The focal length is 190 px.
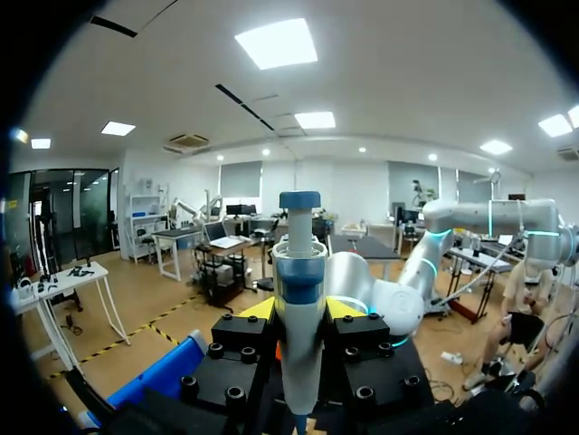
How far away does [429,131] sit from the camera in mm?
2528

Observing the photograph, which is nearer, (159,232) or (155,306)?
(155,306)

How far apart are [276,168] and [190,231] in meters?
3.259

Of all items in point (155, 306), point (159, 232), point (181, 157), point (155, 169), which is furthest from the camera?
point (181, 157)

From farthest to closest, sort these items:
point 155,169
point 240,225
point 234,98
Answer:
point 240,225 > point 155,169 > point 234,98

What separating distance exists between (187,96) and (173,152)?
2634 mm

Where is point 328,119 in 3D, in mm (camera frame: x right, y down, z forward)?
(476, -1690, 2666)

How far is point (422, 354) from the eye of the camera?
1.153 metres

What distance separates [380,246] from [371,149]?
289.0 cm

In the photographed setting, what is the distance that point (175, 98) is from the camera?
5.496 ft

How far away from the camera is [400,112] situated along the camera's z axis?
2.165 metres

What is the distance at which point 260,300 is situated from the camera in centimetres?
231.0

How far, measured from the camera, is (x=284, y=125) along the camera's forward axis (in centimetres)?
312.4

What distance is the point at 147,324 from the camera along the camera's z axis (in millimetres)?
1385

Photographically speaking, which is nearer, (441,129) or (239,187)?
(441,129)

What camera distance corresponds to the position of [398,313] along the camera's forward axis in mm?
267

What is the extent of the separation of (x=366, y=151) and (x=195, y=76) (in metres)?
3.952

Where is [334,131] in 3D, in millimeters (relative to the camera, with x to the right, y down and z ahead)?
(686, -1822, 3341)

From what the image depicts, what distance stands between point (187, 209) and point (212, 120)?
1.539 meters

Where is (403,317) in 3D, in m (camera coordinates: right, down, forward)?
(0.174, 0.150, 0.259)

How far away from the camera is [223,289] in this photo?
2.430 metres

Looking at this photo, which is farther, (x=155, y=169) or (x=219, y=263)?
(x=155, y=169)

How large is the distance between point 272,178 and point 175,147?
2.893 metres
